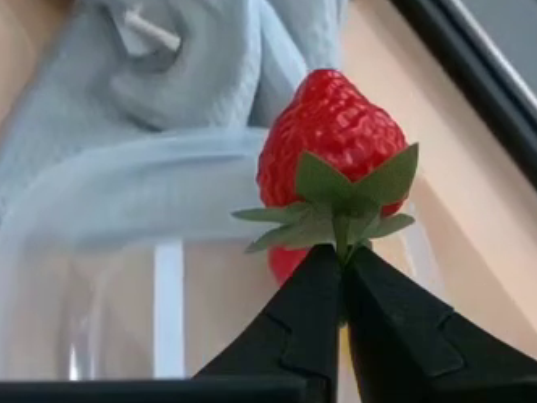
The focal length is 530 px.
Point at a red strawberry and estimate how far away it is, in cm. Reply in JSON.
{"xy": [332, 125], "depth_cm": 11.2}
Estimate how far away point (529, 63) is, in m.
1.45
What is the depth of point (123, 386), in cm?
3.5
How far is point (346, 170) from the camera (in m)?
0.11
